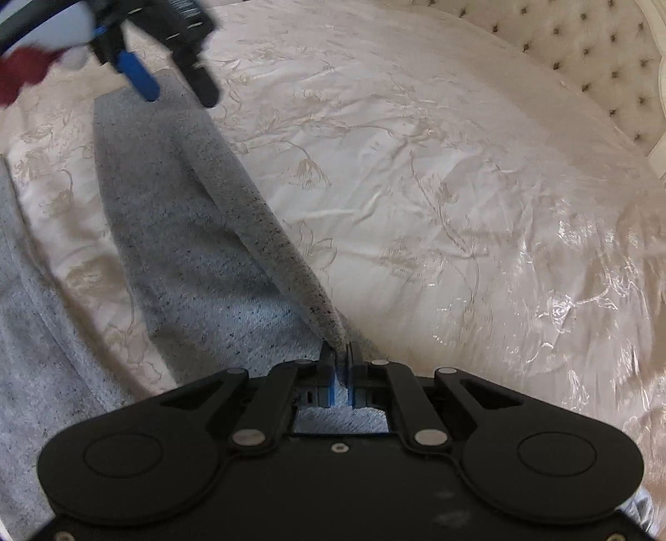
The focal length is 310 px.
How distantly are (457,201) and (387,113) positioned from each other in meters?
0.158

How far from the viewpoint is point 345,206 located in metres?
0.253

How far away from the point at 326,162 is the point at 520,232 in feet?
0.689

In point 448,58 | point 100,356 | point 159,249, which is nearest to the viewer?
point 100,356

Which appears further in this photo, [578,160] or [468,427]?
[578,160]

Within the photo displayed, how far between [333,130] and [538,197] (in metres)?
0.267

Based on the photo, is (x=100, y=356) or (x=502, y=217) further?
(x=502, y=217)

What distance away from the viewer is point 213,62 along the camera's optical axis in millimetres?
374

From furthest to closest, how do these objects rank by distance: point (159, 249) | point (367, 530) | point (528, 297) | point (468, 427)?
1. point (528, 297)
2. point (159, 249)
3. point (468, 427)
4. point (367, 530)

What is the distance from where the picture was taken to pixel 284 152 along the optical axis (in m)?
0.277

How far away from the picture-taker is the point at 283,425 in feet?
0.210

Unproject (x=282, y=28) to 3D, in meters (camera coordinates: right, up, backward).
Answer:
(-0.122, 0.535, -0.492)

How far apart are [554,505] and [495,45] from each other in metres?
1.113

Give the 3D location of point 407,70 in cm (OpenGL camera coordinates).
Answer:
(12.0, 37.4, -45.5)

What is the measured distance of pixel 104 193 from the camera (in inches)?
7.83

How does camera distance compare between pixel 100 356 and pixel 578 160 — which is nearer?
pixel 100 356

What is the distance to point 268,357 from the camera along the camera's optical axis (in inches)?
6.44

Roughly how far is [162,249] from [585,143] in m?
0.801

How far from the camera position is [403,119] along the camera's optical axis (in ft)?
1.150

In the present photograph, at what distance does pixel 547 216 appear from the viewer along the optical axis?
315 mm

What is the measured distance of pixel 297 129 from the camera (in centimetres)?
30.1

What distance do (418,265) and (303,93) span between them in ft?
0.908

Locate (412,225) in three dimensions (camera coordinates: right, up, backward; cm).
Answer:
(6.1, 4.6, -25.6)
